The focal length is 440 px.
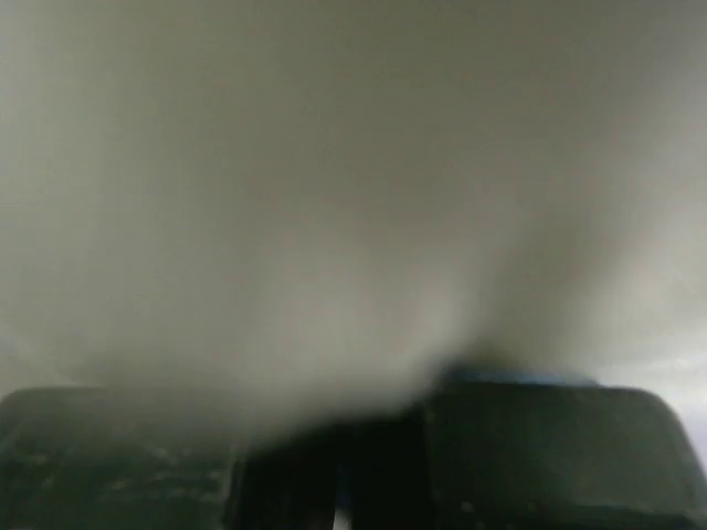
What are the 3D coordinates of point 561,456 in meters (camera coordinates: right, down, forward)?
(0.015, 0.014, 0.031)

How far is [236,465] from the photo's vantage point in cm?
3.1

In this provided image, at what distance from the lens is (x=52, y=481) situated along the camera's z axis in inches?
1.16

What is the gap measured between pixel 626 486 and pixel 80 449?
38mm

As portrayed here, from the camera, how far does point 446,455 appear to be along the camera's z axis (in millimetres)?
31

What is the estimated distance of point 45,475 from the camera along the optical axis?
30 millimetres

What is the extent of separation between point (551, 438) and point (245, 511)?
2.3 centimetres

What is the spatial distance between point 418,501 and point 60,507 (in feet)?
0.078

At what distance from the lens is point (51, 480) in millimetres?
30

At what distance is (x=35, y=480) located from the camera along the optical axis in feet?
0.097

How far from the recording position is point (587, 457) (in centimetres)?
3.1

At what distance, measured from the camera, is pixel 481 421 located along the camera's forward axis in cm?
3.3

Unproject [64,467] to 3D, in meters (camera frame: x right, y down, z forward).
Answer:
(-0.020, 0.014, 0.030)

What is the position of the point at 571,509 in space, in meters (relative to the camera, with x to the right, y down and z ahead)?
(0.015, 0.016, 0.029)

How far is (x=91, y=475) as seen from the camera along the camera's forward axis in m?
0.030
